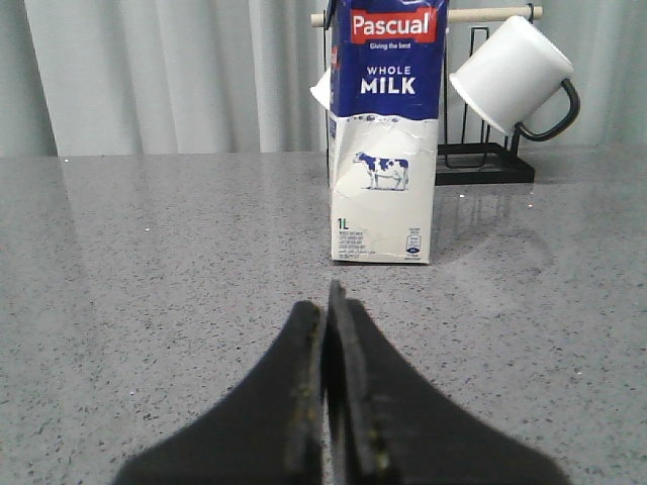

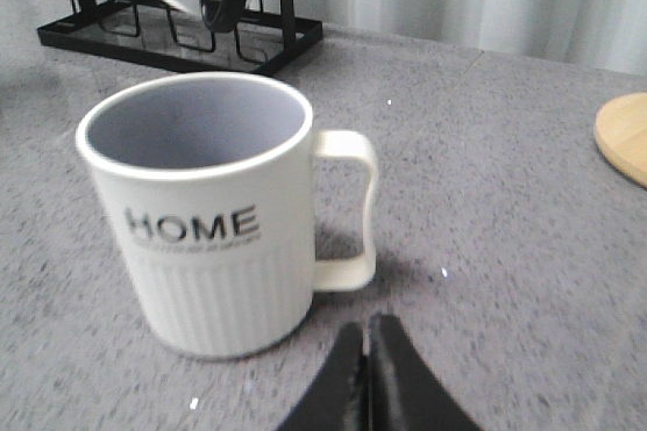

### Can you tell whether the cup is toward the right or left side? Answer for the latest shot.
left

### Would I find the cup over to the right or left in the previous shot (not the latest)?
right

